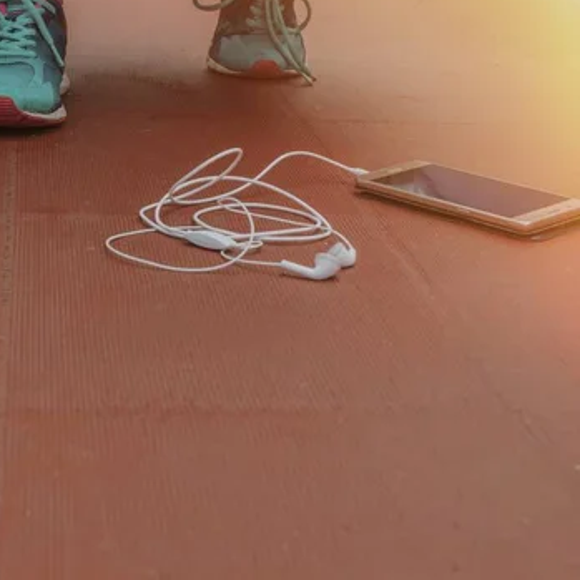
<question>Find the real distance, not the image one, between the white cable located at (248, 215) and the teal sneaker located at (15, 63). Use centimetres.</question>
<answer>approximately 28.9 centimetres</answer>
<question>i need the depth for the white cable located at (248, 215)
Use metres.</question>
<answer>approximately 1.139 metres</answer>
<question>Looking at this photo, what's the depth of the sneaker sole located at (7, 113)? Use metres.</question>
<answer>approximately 1.307 metres</answer>
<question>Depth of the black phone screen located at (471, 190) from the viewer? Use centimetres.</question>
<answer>approximately 119.1 centimetres</answer>
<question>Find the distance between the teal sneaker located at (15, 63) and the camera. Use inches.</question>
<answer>approximately 52.8 inches</answer>
